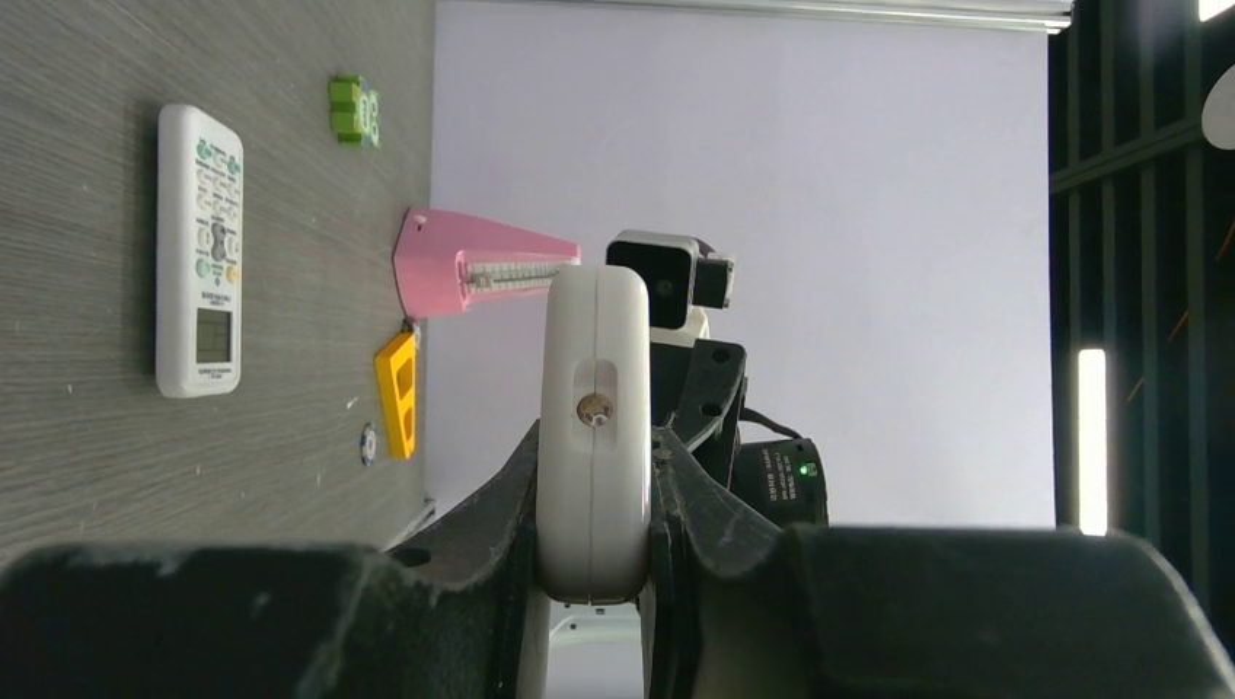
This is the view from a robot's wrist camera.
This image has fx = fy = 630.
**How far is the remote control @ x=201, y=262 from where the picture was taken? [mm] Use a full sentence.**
The range from the camera to the remote control @ x=201, y=262 is 285 millimetres.

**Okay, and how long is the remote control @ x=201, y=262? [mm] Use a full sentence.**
The maximum extent of the remote control @ x=201, y=262 is roughly 131 millimetres.

